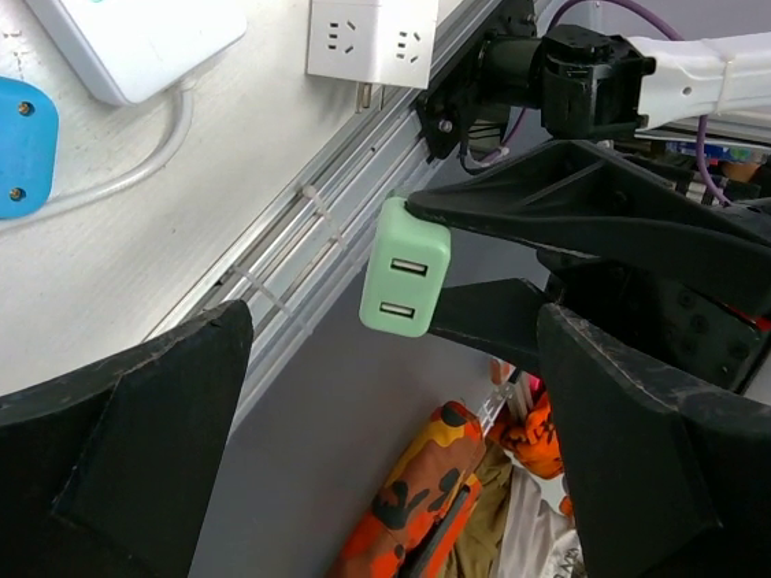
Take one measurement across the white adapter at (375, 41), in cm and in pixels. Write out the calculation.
Physical size: about 7.8 cm
Edge pixels: (310, 36), (433, 46)
Apparent size = sqrt((433 - 310)^2 + (46 - 36)^2) = 123 px
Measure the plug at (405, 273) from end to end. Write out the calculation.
Physical size: about 4.2 cm
Edge pixels: (392, 334), (418, 220)
Apparent size = sqrt((418 - 392)^2 + (334 - 220)^2) = 117 px
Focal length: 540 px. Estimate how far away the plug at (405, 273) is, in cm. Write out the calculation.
Depth = focal length * physical size / apparent size = 540 * 4.2 / 117 = 19.4 cm
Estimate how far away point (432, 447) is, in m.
0.587
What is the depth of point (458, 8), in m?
0.458
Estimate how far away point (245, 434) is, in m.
0.403
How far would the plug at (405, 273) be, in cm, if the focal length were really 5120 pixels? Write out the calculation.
Depth = focal length * physical size / apparent size = 5120 * 4.2 / 117 = 183.8 cm
